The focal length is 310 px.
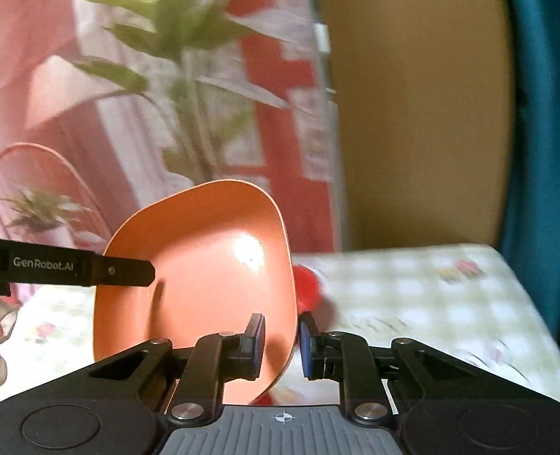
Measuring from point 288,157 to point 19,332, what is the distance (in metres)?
0.628

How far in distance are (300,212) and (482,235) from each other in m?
0.350

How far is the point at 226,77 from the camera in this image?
1.495 ft

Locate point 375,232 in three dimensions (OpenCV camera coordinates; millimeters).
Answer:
(186, 8, 590)

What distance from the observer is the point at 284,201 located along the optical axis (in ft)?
1.821

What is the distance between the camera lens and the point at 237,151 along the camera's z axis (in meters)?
0.523

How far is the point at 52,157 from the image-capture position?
557 millimetres

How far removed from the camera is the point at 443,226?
0.532 metres

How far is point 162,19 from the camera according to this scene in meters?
0.405

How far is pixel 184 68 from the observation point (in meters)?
0.452

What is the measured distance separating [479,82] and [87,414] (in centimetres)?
56.5

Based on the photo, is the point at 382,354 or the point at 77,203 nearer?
the point at 382,354

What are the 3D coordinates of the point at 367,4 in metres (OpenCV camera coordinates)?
(0.137, -0.354, 0.390)

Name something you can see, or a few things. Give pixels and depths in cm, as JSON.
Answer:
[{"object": "table", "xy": [441, 301], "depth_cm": 38.9}]

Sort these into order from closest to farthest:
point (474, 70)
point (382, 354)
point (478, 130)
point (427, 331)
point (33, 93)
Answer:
1. point (382, 354)
2. point (427, 331)
3. point (474, 70)
4. point (478, 130)
5. point (33, 93)

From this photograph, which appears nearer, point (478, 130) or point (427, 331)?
point (427, 331)

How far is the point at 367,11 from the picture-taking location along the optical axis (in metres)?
0.397

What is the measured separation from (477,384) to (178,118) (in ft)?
1.791
